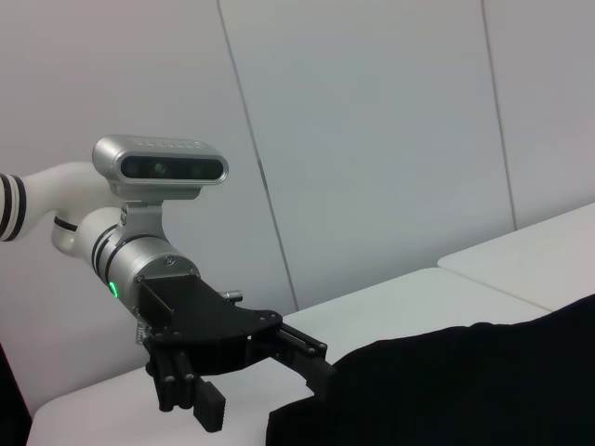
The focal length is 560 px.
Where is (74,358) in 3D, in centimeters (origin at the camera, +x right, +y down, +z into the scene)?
(-32.5, 19.0, 80.9)

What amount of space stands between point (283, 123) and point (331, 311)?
0.933ft

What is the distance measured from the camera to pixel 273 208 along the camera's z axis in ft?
2.82

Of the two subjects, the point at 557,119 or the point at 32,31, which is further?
the point at 557,119

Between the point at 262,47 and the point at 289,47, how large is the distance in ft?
0.13

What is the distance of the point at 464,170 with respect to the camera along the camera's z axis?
91.5 cm

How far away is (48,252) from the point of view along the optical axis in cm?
77.2

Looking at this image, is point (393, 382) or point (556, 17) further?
point (556, 17)

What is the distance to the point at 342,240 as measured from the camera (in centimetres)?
89.6

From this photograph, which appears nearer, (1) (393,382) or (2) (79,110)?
(1) (393,382)

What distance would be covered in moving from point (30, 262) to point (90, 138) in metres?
0.19

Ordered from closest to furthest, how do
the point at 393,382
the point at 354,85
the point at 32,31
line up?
the point at 393,382 < the point at 32,31 < the point at 354,85

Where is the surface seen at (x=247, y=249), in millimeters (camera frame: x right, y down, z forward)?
(-85, 38, 866)

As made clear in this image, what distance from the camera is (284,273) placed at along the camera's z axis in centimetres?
88.8

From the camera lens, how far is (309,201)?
869 mm

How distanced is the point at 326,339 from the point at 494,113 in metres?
0.46

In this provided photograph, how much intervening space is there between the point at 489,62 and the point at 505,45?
0.04 meters

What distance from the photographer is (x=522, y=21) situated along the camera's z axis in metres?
0.88

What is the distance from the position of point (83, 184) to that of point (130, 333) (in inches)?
14.28

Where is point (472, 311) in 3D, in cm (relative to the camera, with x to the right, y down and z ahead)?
(20.6, 10.6, 68.7)

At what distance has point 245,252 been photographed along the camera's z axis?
0.87 m

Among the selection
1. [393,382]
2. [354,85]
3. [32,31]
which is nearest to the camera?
[393,382]

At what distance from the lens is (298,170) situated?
0.85m
